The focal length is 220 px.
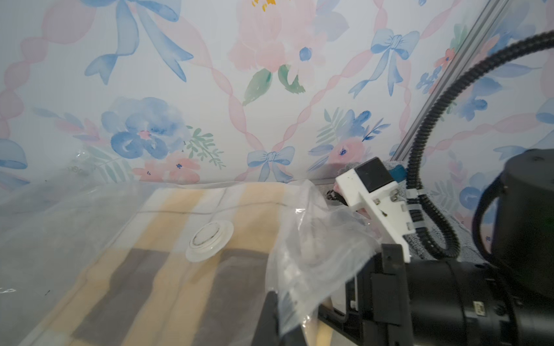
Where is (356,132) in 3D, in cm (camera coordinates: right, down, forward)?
(24.6, -11.6, 67.9)

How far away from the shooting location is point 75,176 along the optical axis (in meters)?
0.459

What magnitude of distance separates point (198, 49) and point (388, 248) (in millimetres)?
429

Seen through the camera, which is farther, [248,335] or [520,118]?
[520,118]

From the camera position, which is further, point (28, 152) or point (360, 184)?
point (28, 152)

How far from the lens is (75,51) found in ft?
1.155

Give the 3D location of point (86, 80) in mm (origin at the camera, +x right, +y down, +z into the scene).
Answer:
(-325, -148, 378)

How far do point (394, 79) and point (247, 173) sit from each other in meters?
0.476

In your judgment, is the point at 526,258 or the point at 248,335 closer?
the point at 526,258

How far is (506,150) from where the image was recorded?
21.69 inches

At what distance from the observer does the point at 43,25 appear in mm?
324

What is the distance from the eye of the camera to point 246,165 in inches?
23.68

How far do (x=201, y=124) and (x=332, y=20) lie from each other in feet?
1.146

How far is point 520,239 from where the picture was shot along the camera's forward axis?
12.1 cm

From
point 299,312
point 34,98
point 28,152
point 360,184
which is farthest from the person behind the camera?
point 28,152

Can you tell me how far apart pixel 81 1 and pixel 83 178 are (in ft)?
1.016

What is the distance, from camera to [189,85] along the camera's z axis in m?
0.440

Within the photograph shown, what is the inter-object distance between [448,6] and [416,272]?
64.6cm

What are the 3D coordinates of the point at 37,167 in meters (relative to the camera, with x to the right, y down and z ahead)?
(-0.461, -0.011, 0.425)

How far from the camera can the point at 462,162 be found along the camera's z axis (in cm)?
64.3

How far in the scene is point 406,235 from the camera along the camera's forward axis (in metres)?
0.199

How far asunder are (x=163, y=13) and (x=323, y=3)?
293 mm

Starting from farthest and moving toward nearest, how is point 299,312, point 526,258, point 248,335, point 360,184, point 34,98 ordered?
point 34,98 → point 248,335 → point 360,184 → point 526,258 → point 299,312
